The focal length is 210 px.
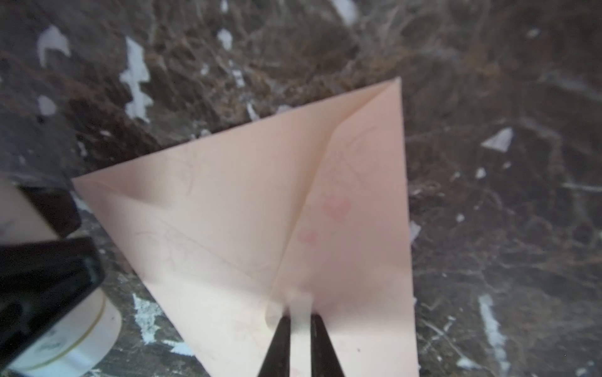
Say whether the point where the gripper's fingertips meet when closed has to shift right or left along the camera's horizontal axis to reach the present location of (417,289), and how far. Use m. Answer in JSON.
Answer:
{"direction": "right", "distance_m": 0.048}

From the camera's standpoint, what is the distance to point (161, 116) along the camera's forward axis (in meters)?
0.065

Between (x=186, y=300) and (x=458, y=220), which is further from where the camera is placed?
(x=186, y=300)

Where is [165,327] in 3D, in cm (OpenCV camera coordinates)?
(-7.0, 6.7, 11.0)

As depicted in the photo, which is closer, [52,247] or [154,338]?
[52,247]

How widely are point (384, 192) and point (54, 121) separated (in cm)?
10.9

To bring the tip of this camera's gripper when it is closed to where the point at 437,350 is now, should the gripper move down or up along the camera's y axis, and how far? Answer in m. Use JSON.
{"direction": "down", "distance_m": 0.019}

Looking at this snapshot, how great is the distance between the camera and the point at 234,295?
0.092m

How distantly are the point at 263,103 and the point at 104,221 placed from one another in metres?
0.079

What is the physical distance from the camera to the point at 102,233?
0.087 metres

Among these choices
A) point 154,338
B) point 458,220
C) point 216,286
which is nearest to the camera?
point 458,220

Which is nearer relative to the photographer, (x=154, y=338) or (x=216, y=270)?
(x=216, y=270)

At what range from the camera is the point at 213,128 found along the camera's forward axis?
0.065m

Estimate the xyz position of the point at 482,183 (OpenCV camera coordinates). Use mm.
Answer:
(55, -2, 64)

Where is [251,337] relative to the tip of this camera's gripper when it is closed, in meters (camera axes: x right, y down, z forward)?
(-0.022, 0.017, 0.008)

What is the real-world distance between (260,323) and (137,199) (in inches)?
2.81

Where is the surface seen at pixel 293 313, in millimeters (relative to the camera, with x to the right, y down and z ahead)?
(-3, 51, 92)

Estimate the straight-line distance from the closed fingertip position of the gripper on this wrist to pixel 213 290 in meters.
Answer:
0.038

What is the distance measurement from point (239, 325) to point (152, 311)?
45mm

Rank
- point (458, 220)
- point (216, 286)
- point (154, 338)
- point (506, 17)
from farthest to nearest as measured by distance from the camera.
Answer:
1. point (154, 338)
2. point (216, 286)
3. point (458, 220)
4. point (506, 17)

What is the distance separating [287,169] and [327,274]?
1.65 inches

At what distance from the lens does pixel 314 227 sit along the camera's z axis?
0.074 meters

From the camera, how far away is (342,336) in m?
0.096

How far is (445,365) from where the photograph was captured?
10.0cm

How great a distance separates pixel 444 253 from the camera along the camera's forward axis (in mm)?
75

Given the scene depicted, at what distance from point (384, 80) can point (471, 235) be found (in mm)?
57

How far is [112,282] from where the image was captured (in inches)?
3.90
